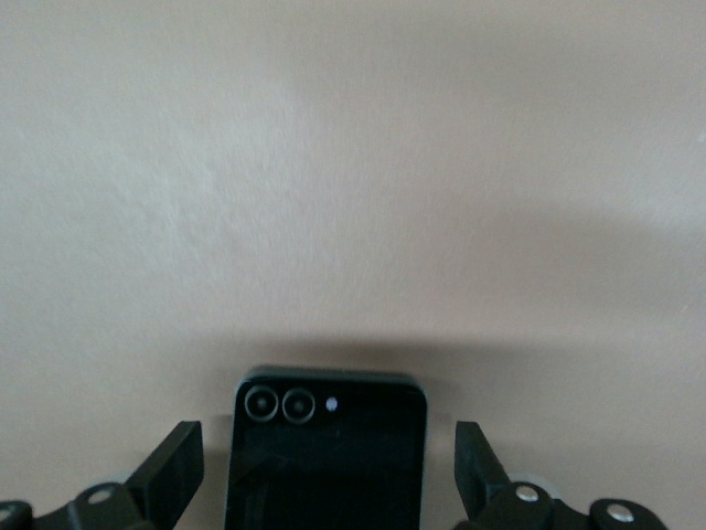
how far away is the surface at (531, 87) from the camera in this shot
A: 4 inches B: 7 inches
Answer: B
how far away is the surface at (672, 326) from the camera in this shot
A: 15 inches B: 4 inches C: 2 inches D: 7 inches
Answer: D
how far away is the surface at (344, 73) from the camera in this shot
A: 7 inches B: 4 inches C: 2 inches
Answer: A
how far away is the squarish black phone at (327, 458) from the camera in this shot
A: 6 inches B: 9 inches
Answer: A
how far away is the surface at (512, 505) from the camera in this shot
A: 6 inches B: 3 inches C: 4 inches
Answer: C
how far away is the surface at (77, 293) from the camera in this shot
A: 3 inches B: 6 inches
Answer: B
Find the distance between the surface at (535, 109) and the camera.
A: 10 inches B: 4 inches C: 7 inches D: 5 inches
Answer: C
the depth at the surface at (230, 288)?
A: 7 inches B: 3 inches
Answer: A
